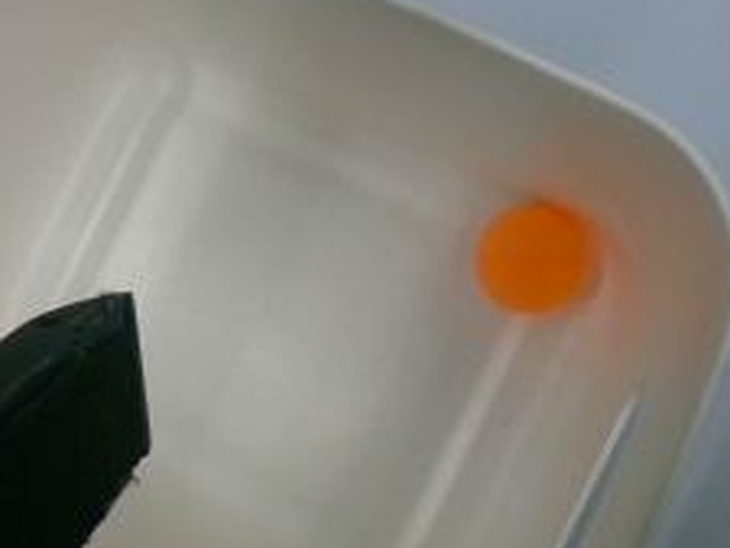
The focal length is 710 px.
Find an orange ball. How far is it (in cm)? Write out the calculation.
Position in the image: (533, 241)
Edges: (475, 257), (588, 257)
Size in the image = 588 - 475 = 113 px
Real size ~ 4.4 cm
Distance = focal length * real size / size in the image = 710 * 4.4 / 113 = 27.6 cm
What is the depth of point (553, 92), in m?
0.14
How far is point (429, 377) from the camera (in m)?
0.28
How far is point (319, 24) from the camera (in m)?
0.18
